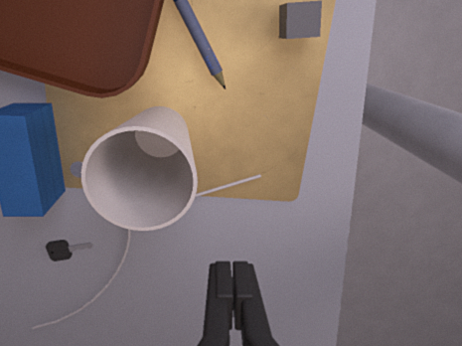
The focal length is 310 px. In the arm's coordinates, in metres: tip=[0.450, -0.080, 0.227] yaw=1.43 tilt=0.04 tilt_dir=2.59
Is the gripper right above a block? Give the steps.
Block: pixel (300, 20)
Spot straight below the gripper: (214, 119)
Gap right in the image: about 0.075 m
Gap up in the image: about 0.099 m
Image right, in the arm's axes = (cos(yaw), sin(yaw)) = (cos(1.43), sin(1.43)) = (0.140, 0.990)
Image up, in the arm's axes = (-sin(yaw), cos(yaw)) = (-0.990, 0.140)
Move = gap right * image right + gap up * image up = 0.075 * (0.140, 0.990) + 0.099 * (-0.990, 0.140) = (-0.088, 0.088) m
New position = tip + move = (0.450, -0.080) + (-0.088, 0.088) = (0.362, 0.008) m
Length of the move = sqrt((-0.088)^2 + 0.088^2) = 0.124 m
Lined up (within 0.02 m)? 0.124 >= 0.02, so no
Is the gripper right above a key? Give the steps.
Key: pixel (64, 250)
Spot straight below the gripper: (214, 119)
Gap right in the image: about -0.184 m
Gap up in the image: about -0.164 m
Image right, in the arm's axes = (cos(yaw), sin(yaw)) = (cos(1.43), sin(1.43)) = (0.140, 0.990)
Image up, in the arm's axes = (-sin(yaw), cos(yaw)) = (-0.990, 0.140)
Move = gap right * image right + gap up * image up = -0.184 * (0.140, 0.990) + (-0.164) * (-0.990, 0.140) = (0.137, -0.205) m
New position = tip + move = (0.450, -0.080) + (0.137, -0.205) = (0.587, -0.285) m
Length of the move = sqrt(0.137^2 + (-0.205)^2) = 0.247 m
Lined up (within 0.02 m)? 0.247 >= 0.02, so no
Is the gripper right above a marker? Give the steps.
Marker: pixel (197, 34)
Spot straight below the gripper: (214, 119)
Gap right in the image: about -0.016 m
Gap up in the image: about 0.088 m
Image right, in the arm's axes = (cos(yaw), sin(yaw)) = (cos(1.43), sin(1.43)) = (0.140, 0.990)
Image up, in the arm's axes = (-sin(yaw), cos(yaw)) = (-0.990, 0.140)
Move = gap right * image right + gap up * image up = -0.016 * (0.140, 0.990) + 0.088 * (-0.990, 0.140) = (-0.089, -0.004) m
New position = tip + move = (0.450, -0.080) + (-0.089, -0.004) = (0.361, -0.084) m
Length of the move = sqrt((-0.089)^2 + (-0.004)^2) = 0.089 m
Lined up (within 0.02 m)? 0.089 >= 0.02, so no
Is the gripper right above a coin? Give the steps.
Coin: pixel (77, 169)
Spot straight below the gripper: (214, 119)
Gap right in the image: about -0.154 m
Gap up in the image: about -0.056 m
Image right, in the arm's axes = (cos(yaw), sin(yaw)) = (cos(1.43), sin(1.43)) = (0.140, 0.990)
Image up, in the arm's axes = (-sin(yaw), cos(yaw)) = (-0.990, 0.140)
Move = gap right * image right + gap up * image up = -0.154 * (0.140, 0.990) + (-0.056) * (-0.990, 0.140) = (0.034, -0.160) m
New position = tip + move = (0.450, -0.080) + (0.034, -0.160) = (0.484, -0.240) m
Length of the move = sqrt(0.034^2 + (-0.160)^2) = 0.164 m
Lined up (within 0.02 m)? 0.164 >= 0.02, so no
